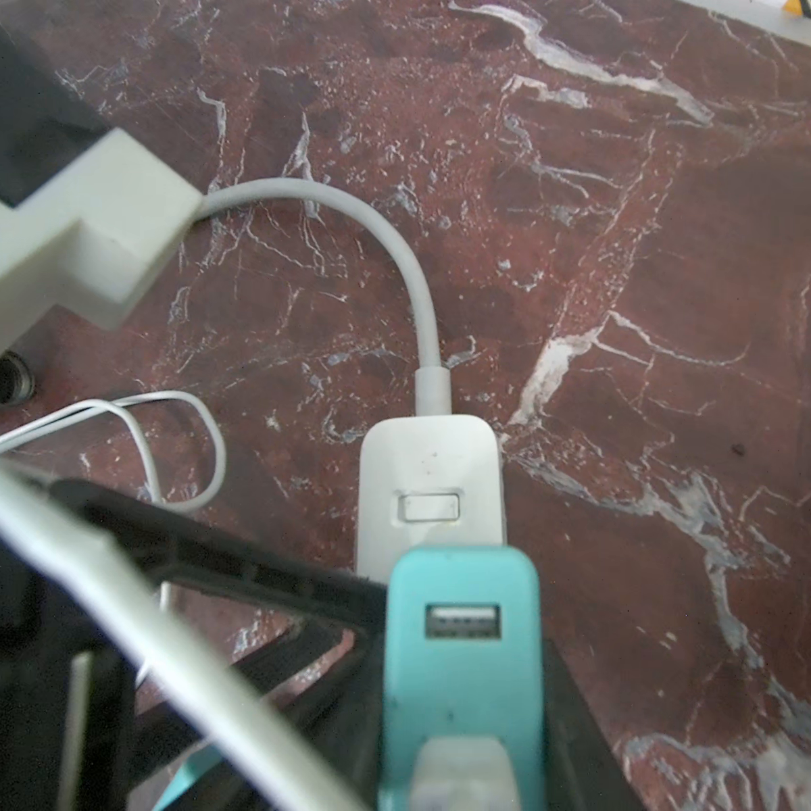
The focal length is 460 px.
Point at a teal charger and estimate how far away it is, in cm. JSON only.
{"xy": [461, 654], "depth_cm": 7.3}
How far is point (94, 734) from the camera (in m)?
0.06
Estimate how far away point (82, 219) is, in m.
0.09
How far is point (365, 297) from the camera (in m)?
0.18
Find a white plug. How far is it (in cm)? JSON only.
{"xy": [430, 460], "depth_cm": 12.8}
